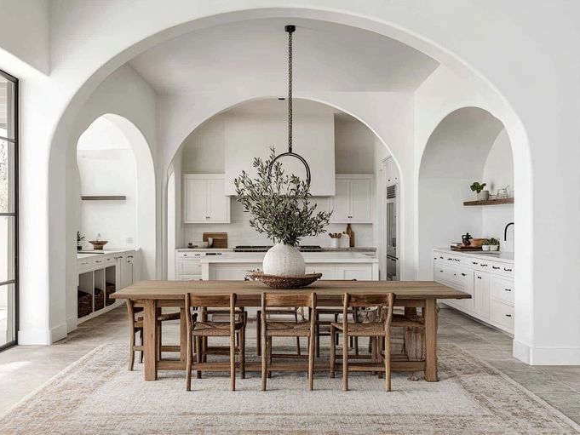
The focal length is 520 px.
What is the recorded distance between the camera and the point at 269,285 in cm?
442

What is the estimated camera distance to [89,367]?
14.8 ft

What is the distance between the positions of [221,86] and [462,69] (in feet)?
13.5

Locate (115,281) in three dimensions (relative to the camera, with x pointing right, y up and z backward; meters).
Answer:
(-2.56, -0.94, -7.62)

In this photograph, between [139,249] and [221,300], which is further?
[139,249]

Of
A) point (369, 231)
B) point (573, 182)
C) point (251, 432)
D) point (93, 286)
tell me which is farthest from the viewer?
point (369, 231)

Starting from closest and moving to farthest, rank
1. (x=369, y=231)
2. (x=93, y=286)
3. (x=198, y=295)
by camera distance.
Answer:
(x=198, y=295)
(x=93, y=286)
(x=369, y=231)

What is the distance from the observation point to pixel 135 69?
7.09 metres

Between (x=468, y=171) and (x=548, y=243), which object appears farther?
(x=468, y=171)

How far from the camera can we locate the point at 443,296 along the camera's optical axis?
413 centimetres

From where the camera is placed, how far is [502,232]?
7.53 metres

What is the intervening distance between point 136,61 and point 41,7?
5.93 ft

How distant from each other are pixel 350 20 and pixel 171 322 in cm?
423

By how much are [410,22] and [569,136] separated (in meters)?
1.78

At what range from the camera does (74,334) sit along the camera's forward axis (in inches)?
232

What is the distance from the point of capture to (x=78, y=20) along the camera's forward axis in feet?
16.7

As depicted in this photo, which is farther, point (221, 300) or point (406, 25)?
point (406, 25)

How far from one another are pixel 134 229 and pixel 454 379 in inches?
277

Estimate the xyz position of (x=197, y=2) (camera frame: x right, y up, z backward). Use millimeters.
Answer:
(-863, 2002, -4837)

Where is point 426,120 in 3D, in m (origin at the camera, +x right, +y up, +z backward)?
(1.99, 1.42, -7.66)

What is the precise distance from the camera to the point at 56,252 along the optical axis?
5437mm

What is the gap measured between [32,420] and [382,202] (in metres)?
7.82

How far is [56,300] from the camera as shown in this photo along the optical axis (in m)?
5.44
